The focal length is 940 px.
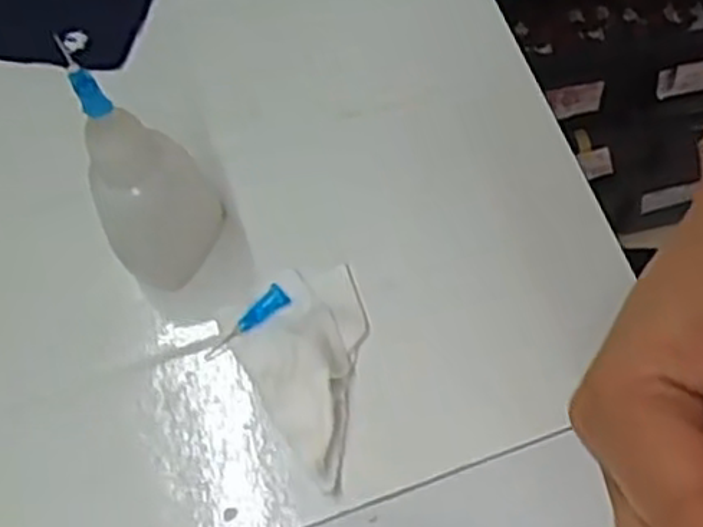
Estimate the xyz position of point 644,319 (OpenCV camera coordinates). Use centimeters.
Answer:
(5.9, 1.2, 18.6)

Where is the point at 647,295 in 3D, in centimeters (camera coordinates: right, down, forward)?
(6.1, 0.7, 19.0)

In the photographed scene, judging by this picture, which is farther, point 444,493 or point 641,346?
point 444,493

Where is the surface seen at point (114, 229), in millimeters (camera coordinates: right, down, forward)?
(-66, -10, 281)

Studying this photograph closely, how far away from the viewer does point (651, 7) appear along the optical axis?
1.007 m

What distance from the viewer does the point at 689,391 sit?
17.6 cm

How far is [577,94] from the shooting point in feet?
2.934

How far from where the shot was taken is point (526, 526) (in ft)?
0.864

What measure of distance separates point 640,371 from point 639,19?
2.950 feet

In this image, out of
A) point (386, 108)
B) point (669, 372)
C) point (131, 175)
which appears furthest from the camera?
point (386, 108)

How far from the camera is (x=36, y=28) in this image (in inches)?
14.29

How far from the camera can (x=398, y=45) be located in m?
0.342

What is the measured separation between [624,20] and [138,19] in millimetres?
755

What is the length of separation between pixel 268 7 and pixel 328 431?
0.166 meters

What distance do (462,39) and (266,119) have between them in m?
0.077

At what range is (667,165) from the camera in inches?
39.65

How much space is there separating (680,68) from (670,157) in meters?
0.136

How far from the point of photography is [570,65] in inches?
38.85

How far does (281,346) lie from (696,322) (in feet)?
0.464

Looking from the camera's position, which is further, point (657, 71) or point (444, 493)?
point (657, 71)

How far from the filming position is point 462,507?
26.8 centimetres

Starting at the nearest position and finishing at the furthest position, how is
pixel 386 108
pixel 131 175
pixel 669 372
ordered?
pixel 669 372 < pixel 131 175 < pixel 386 108

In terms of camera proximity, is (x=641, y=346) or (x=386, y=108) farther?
(x=386, y=108)
